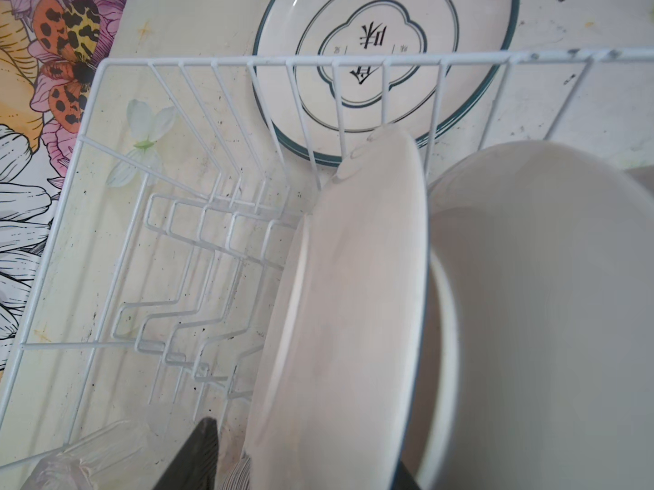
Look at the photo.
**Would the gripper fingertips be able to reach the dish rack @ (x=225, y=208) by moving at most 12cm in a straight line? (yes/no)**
No.

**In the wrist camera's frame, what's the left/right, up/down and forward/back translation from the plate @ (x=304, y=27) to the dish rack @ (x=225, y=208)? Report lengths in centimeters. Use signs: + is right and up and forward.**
(-7.6, -14.7, 2.7)

